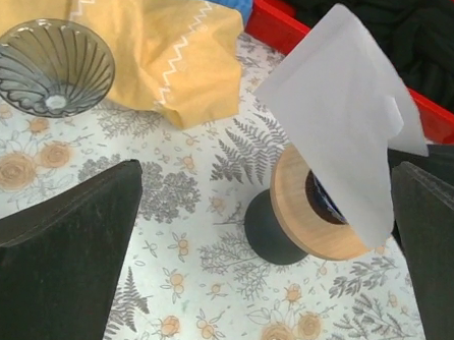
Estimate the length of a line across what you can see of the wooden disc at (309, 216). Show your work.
True size ≈ 9.6 cm
Opposite edges: (275, 169), (341, 260)
Size in the image = √((341 - 275)² + (260 - 169)²) = 112 px
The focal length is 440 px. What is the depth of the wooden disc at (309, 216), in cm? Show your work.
Depth = focal length × true size / size in the image = 440 × 9.6 / 112 = 37.7 cm
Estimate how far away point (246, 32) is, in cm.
62.9
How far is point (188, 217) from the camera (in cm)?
48.6
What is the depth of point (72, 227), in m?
0.099
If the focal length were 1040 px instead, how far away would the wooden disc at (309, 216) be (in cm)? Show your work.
Depth = focal length × true size / size in the image = 1040 × 9.6 / 112 = 89.1 cm
